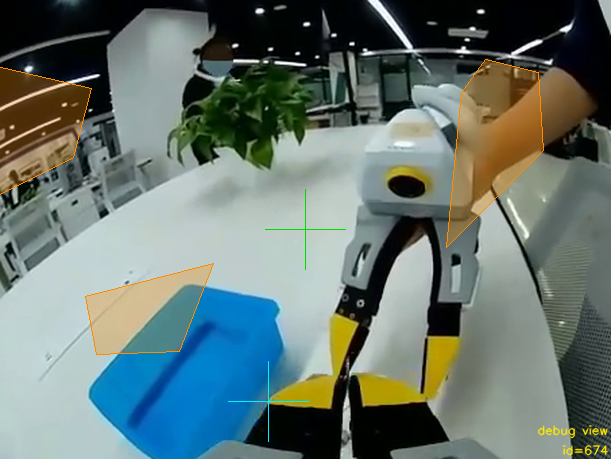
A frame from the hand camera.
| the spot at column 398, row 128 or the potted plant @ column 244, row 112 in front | The spot at column 398, row 128. |
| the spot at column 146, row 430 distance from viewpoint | 17.5 centimeters. |
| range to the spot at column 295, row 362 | 23.8 centimeters. |
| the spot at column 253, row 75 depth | 68.7 centimeters. |
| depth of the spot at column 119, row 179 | 236.1 centimeters. |
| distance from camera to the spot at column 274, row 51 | 478.7 centimeters. |
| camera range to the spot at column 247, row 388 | 19.7 centimeters. |
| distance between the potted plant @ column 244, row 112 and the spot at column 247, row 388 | 57.2 centimeters. |
